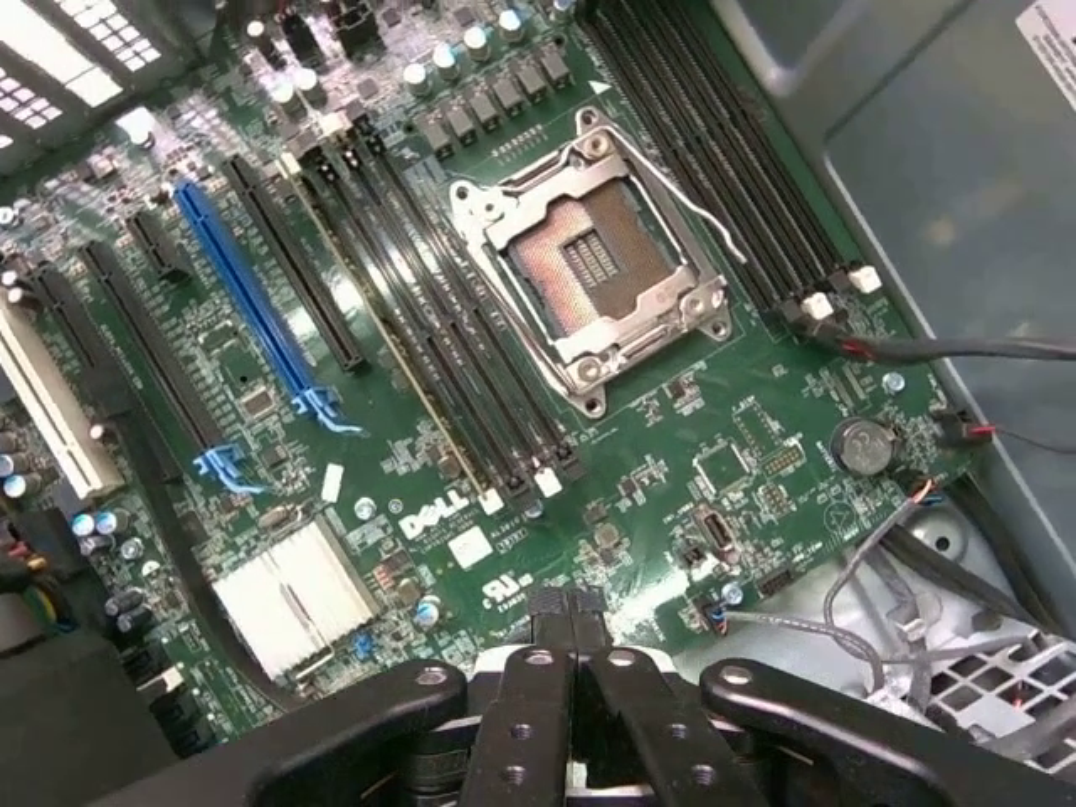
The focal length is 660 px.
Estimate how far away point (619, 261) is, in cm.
24.8
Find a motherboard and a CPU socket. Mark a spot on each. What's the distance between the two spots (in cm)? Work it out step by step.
Motherboard: at (397, 327), depth ≈ 24.6 cm
CPU socket: at (596, 268), depth ≈ 24.9 cm
Gap in the image plane ≈ 7.7 cm
Depth gap = 24.9 − 24.6 = 0.3 cm
Total distance = √(gap in the image plane² + depth gap²) = √(7.7² + 0.3²) = 7.7 cm
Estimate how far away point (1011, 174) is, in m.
0.178
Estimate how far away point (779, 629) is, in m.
0.256
